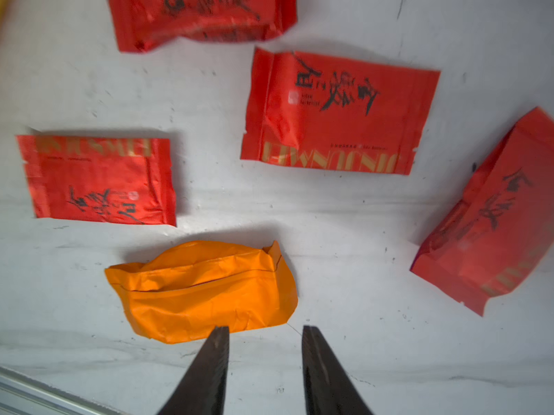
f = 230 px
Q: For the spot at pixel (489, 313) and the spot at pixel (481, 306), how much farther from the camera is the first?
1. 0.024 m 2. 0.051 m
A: 1
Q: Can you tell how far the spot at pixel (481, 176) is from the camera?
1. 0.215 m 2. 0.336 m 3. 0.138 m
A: 3
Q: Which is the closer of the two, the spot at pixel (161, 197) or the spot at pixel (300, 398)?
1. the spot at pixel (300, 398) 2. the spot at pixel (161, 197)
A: 2
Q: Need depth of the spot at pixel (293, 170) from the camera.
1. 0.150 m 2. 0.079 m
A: 1
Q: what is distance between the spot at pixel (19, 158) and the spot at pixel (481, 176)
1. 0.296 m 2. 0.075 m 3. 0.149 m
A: 1
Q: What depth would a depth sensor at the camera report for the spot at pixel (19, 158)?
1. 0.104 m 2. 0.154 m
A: 2
